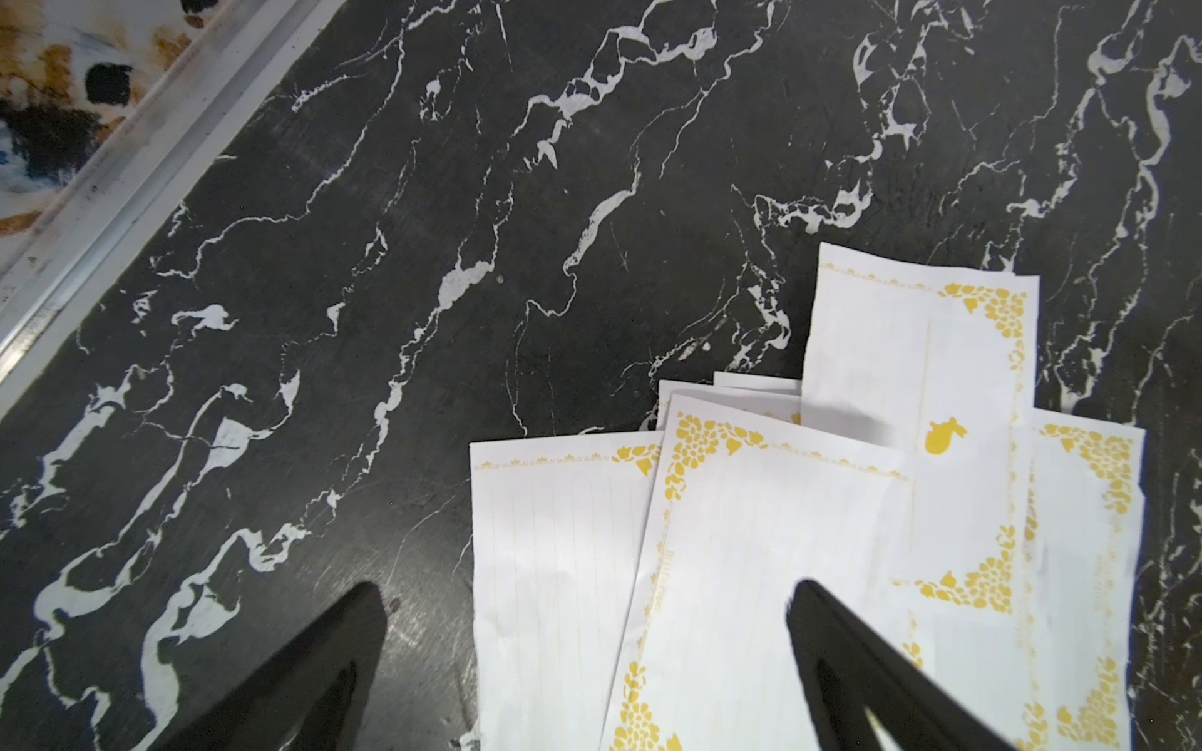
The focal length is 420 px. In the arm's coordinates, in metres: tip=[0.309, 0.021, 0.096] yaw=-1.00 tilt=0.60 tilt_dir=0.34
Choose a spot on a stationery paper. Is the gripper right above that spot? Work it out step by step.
Stationery paper: pixel (561, 494)
Going straight down, the gripper lands at: (558, 517)
Offset right in the image ≈ 0.001 m
Offset up in the image ≈ 0.009 m
Image right, in the arm's axes = (cos(yaw), sin(yaw)) = (cos(-1.00), sin(-1.00)) = (0.540, -0.841)
Image up, in the arm's axes = (-sin(yaw), cos(yaw)) = (0.841, 0.540)
Move = offset right × image right + offset up × image up = 0.001 × (0.540, -0.841) + 0.009 × (0.841, 0.540) = (0.008, 0.004) m
New position = tip + move = (0.309, 0.021) + (0.008, 0.004) = (0.317, 0.025) m
Length of the move = √(0.008² + 0.004²) = 0.009 m
Lined up (within 0.02 m)? 0.009 < 0.02, so yes
